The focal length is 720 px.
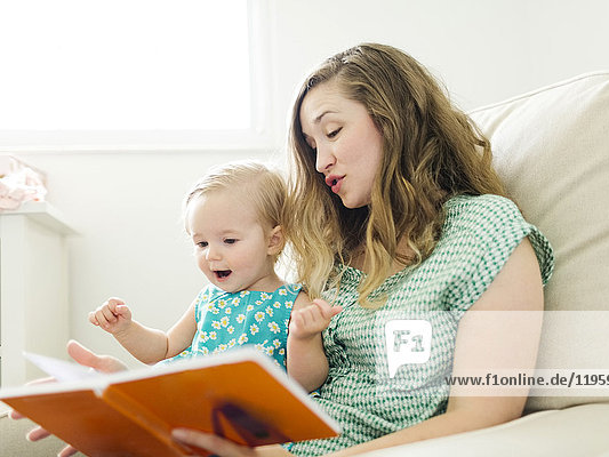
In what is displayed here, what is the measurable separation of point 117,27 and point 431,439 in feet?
6.05

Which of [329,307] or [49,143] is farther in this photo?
[49,143]

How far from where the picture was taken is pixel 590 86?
103 cm

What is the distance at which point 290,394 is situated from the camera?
2.02 feet

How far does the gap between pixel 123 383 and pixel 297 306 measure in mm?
566

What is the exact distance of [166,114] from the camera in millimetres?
2245

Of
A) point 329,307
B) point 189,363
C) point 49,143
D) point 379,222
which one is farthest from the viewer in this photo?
point 49,143

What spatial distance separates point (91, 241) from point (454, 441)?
5.24 feet

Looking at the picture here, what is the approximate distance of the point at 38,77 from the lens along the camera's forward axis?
2209mm

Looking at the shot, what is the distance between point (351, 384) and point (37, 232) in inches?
37.8

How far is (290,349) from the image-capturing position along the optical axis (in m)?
1.03

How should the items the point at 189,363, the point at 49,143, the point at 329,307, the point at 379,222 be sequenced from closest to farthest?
the point at 189,363
the point at 329,307
the point at 379,222
the point at 49,143

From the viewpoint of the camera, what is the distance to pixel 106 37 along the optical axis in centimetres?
223

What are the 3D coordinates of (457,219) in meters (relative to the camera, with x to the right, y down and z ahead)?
(0.21, -0.01, 0.99)

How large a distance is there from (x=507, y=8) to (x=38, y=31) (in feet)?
4.84

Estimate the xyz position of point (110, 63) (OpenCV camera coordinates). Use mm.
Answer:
(-600, -510, 2234)

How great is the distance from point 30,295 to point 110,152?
2.20 feet

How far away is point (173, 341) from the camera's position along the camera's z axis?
4.19 feet

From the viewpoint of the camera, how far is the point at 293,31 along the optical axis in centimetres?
221

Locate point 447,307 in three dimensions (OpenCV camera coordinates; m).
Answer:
(0.18, 0.10, 0.92)

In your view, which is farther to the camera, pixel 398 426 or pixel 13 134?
pixel 13 134

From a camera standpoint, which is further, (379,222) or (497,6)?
(497,6)

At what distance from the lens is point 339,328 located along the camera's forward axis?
1.05 m
